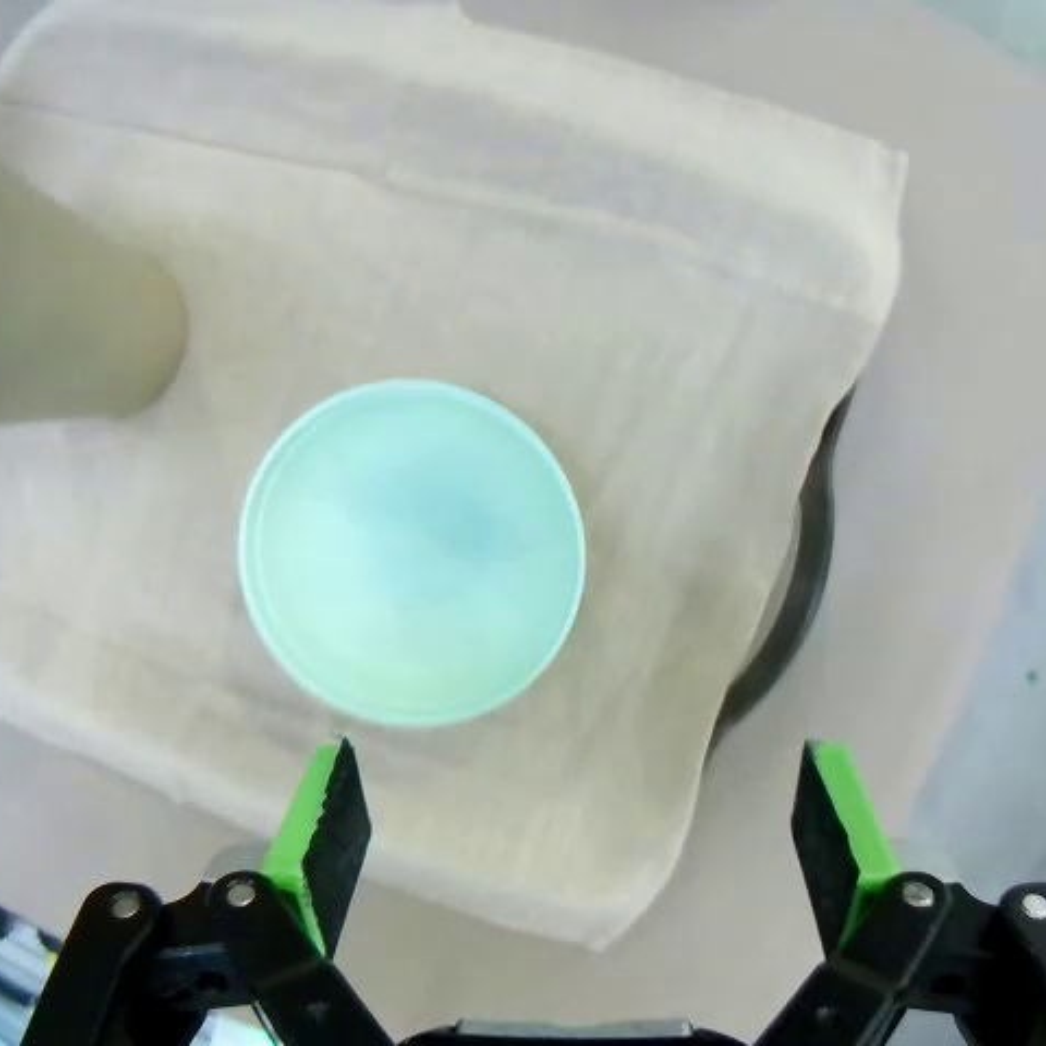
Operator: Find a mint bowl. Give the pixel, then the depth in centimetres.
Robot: <408, 548>, 27 cm
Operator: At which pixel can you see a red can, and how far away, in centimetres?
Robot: Not visible.
